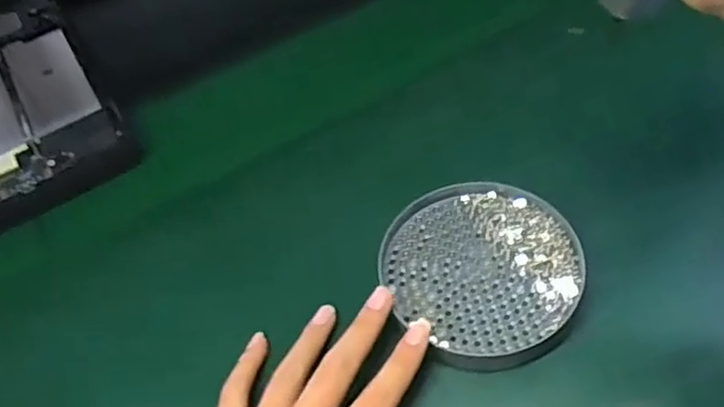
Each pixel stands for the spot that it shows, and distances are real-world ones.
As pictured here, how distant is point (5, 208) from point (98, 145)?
7.5 cm

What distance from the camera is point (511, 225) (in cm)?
38.6

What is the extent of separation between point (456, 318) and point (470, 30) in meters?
0.25

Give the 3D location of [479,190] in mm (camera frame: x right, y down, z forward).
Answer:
(74, -8, 404)

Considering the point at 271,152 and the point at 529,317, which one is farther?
the point at 271,152

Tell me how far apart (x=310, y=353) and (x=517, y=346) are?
0.11 meters

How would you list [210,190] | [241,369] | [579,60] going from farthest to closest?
[210,190] > [579,60] > [241,369]

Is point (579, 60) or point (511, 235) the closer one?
point (511, 235)

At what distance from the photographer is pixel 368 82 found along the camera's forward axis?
0.53 metres

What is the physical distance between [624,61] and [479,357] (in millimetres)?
225

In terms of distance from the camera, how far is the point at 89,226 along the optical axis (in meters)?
0.47

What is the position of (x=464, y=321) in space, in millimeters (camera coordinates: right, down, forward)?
(57, 65, 357)

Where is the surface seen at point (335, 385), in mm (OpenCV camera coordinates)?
(-13, 91, 321)

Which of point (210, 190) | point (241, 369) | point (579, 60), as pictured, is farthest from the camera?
point (210, 190)

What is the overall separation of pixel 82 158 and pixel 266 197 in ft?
0.45

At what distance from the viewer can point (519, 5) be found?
1.608 feet

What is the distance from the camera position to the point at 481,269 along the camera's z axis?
1.231ft

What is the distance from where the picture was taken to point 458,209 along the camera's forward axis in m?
0.40

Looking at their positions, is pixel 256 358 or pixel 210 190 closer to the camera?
pixel 256 358

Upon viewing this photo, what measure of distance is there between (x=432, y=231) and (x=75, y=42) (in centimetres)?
36.3

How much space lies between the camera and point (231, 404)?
0.34 m

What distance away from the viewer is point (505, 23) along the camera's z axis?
491 mm

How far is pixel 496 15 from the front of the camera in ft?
1.63
